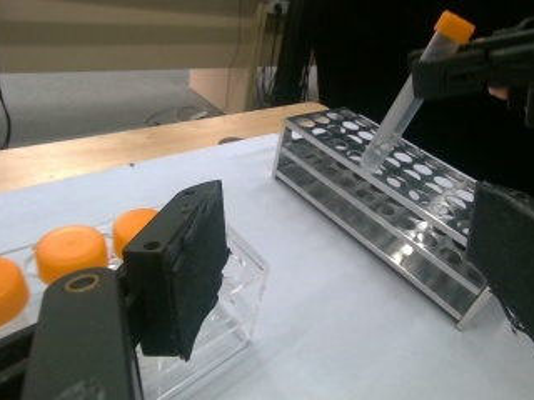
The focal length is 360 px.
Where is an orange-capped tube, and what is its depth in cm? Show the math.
Pixel: (134, 219)
Endpoints: (113, 247), (142, 208)
Size in the image = √((142 − 113)² + (247 − 208)²) = 49 px
True size ≈ 1.8 cm
Distance = focal length × true size / size in the image = 360 × 1.8 / 49 = 13.2 cm
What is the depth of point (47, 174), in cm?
35.8
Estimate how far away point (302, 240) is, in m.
0.336
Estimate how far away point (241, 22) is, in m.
1.625
